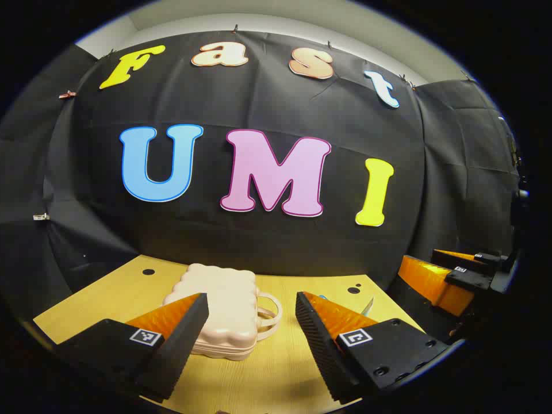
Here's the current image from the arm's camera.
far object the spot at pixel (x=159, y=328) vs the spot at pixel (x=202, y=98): the spot at pixel (x=202, y=98)
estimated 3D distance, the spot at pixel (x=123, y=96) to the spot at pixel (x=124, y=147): 29.1 cm
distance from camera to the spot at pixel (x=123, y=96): 43.0 cm
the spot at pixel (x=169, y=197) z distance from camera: 55.9 cm
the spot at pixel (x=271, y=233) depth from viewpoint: 64.9 cm
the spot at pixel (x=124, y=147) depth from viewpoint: 48.4 cm
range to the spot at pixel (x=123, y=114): 44.9 cm
